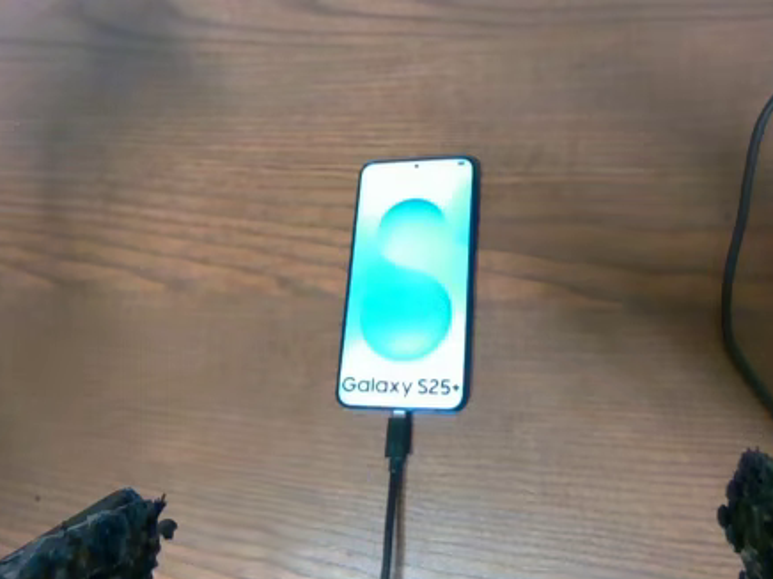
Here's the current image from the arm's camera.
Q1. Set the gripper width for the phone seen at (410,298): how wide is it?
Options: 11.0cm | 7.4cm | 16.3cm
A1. 7.4cm

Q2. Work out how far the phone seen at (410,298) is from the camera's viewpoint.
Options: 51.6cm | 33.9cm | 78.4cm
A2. 33.9cm

